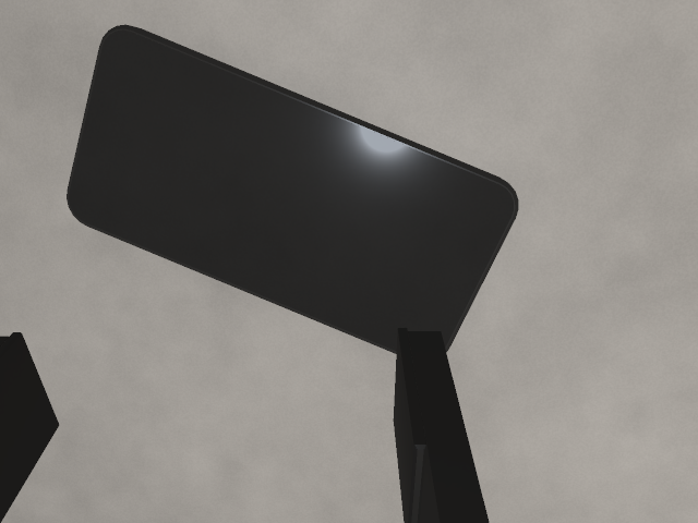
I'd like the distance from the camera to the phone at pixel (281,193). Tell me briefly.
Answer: The phone at pixel (281,193) sits about 19.4 centimetres away.
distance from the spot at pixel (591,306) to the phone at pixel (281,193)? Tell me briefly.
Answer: That's roughly 12.5 centimetres.
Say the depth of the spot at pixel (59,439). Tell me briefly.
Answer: Its depth is about 24.7 centimetres.
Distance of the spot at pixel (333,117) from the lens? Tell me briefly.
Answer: Approximately 18.5 centimetres.
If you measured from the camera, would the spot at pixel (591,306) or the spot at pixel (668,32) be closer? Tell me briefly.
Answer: Looks like the spot at pixel (668,32).
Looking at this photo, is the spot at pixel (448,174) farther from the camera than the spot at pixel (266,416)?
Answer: No.
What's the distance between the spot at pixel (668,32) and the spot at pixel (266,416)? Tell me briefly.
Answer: My estimate is 20.9 centimetres.
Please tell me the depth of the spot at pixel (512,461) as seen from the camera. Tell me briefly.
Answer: Depth: 22.4 centimetres.
